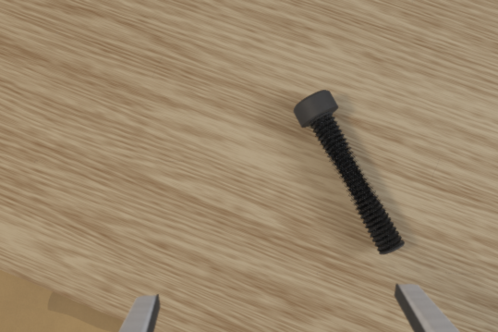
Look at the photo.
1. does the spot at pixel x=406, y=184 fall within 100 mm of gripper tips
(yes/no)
no
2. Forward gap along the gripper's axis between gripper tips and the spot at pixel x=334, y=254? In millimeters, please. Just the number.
135
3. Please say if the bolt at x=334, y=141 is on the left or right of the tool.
right
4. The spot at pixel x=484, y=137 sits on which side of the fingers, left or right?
right
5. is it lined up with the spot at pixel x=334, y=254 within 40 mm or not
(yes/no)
no
